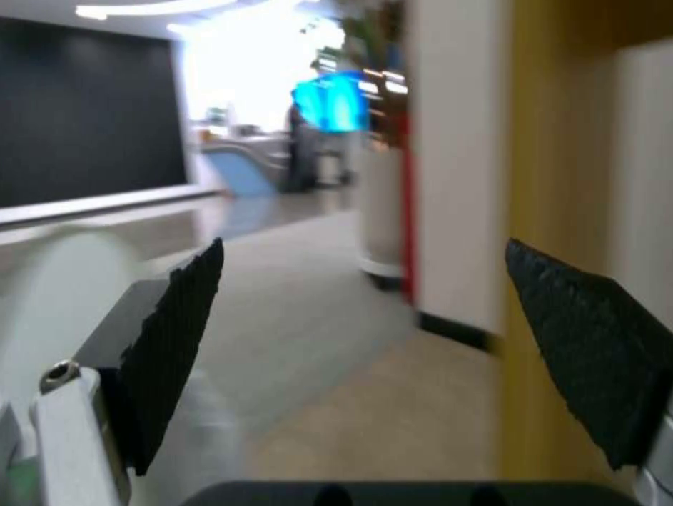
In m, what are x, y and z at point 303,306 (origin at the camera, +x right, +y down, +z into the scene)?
(-0.127, 0.157, 1.347)

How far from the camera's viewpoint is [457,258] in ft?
3.406

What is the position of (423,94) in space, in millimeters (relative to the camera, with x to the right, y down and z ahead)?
(268, -365, 1063)

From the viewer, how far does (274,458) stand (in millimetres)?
700

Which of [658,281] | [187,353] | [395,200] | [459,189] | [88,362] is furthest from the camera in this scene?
[395,200]

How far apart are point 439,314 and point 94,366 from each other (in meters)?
1.095

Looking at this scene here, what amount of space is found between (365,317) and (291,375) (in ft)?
1.182

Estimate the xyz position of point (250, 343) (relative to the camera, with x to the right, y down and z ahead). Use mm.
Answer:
(-280, 222, 1134)

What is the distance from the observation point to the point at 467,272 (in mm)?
1018

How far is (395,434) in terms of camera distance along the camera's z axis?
28.72 inches

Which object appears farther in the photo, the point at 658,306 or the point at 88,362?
the point at 658,306

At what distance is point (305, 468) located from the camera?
26.49 inches

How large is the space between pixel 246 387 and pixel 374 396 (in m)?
0.342

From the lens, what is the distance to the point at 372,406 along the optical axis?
2.661ft

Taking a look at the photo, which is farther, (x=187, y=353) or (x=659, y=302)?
(x=659, y=302)

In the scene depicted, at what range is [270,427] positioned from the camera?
2.558 feet

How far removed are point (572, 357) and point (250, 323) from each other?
124.0 cm

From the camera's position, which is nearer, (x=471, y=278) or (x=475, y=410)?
(x=475, y=410)

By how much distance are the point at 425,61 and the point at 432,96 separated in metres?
0.082

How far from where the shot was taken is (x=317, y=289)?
4.870 feet

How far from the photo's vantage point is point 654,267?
2.427 feet

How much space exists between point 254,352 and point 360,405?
407 millimetres

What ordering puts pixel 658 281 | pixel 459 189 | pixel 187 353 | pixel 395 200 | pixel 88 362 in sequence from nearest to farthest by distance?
1. pixel 88 362
2. pixel 187 353
3. pixel 658 281
4. pixel 459 189
5. pixel 395 200
